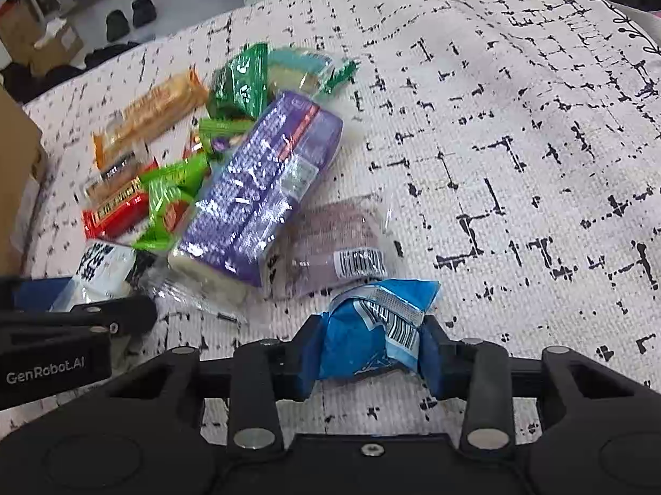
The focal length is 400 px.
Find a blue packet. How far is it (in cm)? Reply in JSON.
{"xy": [375, 320], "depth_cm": 12.9}
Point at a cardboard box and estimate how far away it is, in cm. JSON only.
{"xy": [66, 44], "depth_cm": 129.4}
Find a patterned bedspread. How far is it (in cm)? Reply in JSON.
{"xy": [591, 196], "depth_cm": 18.1}
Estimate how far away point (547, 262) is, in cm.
17.7
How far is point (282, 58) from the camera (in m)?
0.252
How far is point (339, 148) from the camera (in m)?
0.230
